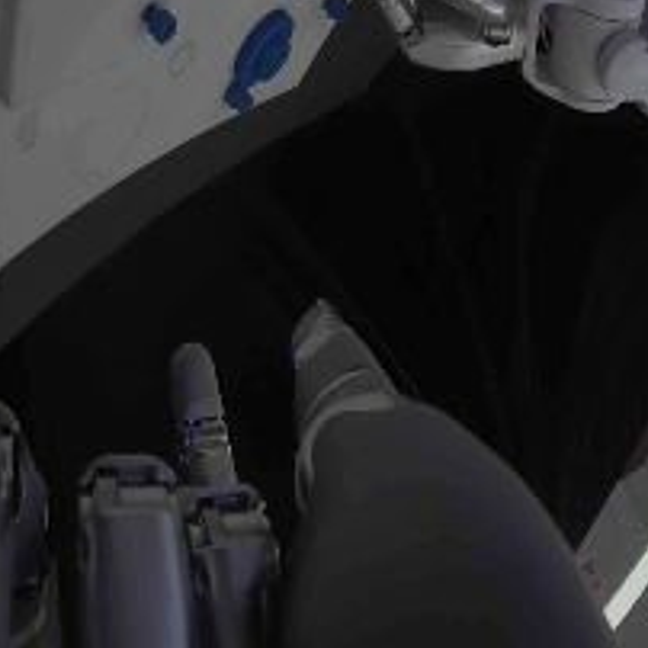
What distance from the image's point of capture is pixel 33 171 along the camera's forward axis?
210 mm

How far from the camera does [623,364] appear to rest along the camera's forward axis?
104.9cm

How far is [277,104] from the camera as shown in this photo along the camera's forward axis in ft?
1.694

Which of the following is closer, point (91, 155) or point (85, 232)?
point (91, 155)

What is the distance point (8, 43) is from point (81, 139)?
0.100 meters

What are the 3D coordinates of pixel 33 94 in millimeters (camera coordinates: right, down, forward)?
(-122, -86, 157)

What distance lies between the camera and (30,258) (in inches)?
10.62

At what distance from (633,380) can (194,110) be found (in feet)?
4.108

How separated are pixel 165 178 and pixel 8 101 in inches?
9.81

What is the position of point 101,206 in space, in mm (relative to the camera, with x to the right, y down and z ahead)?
(-175, -82, 320)

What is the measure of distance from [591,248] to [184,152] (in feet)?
3.268

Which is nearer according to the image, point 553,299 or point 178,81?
point 178,81

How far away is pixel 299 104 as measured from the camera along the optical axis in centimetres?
59.0

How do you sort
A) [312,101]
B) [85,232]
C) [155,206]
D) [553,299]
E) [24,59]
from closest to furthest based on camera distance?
[24,59]
[85,232]
[155,206]
[312,101]
[553,299]

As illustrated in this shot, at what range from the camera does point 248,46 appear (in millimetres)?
325

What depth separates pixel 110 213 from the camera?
34.3 cm

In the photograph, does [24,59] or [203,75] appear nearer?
[24,59]

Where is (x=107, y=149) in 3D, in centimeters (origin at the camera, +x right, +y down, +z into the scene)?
(-14.1, -9.9, 26.5)

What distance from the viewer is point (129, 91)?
0.802 feet

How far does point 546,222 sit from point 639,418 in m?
0.596

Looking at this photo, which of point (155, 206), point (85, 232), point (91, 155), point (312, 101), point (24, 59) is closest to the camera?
point (24, 59)

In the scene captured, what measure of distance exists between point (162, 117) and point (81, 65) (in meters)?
0.130

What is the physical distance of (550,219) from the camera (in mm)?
961
